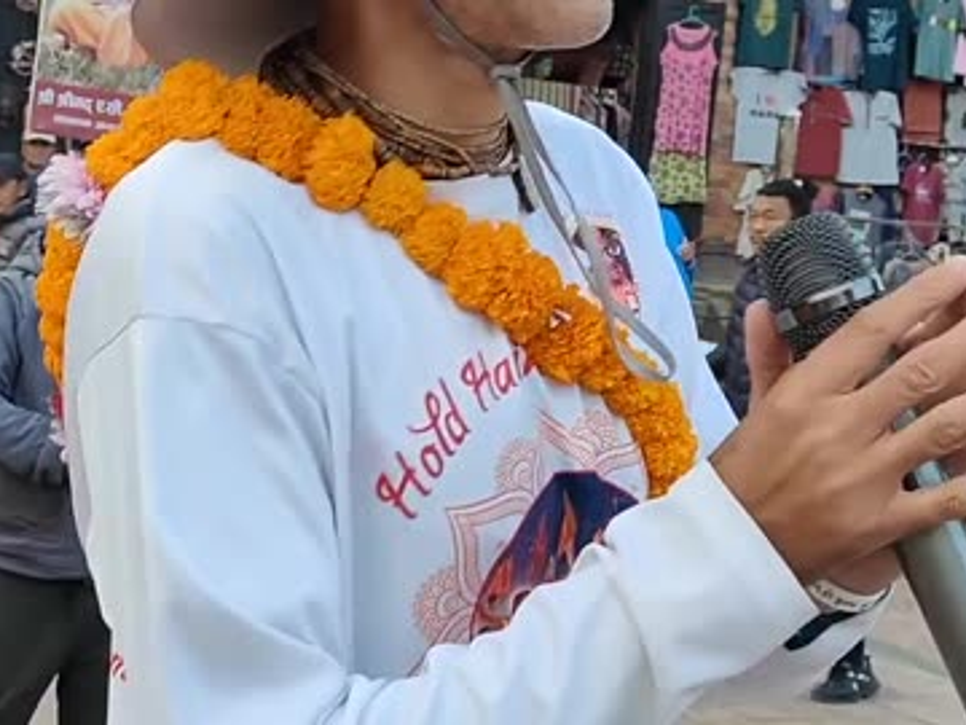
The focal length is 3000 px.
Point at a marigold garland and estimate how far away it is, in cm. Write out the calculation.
Position in the image: (398, 213)
Endpoints: (124, 116), (693, 433)
Size in pixels = sqrt((693 - 124)^2 + (433 - 116)^2) = 651 px
True size ≈ 39.3 cm
Distance = focal length * true size / size in pixels = 3000 * 39.3 / 651 = 181.1 cm
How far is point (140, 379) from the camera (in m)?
1.680
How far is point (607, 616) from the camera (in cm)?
161.1
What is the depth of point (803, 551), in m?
1.587
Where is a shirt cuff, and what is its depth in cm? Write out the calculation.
Position in the image: (707, 581)
Endpoints: (658, 500), (758, 664)
Size in pixels = sqrt((758 - 658)^2 + (664 - 500)^2) = 192 px
True size ≈ 10.2 cm
Distance = focal length * true size / size in pixels = 3000 * 10.2 / 192 = 159.4 cm
